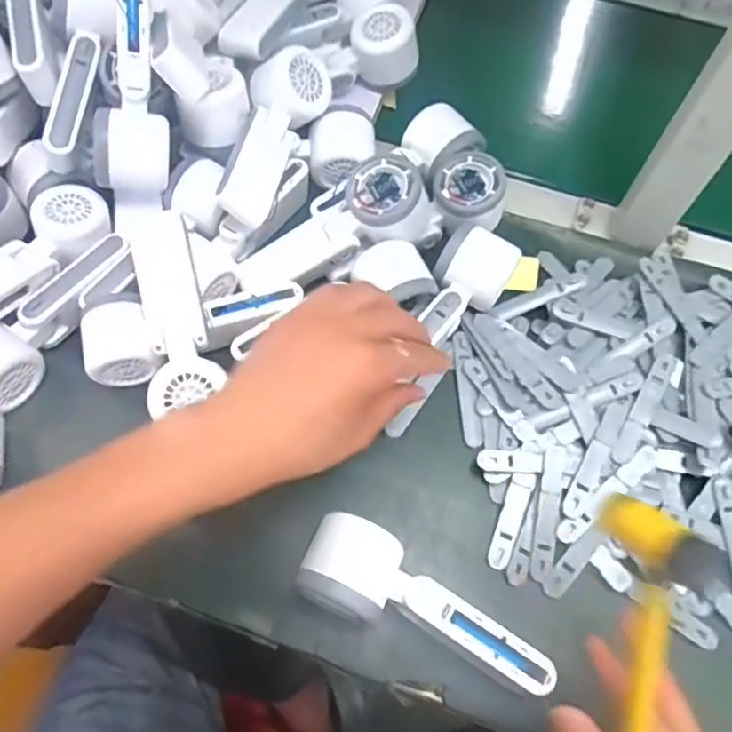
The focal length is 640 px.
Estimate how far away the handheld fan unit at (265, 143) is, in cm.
52.9
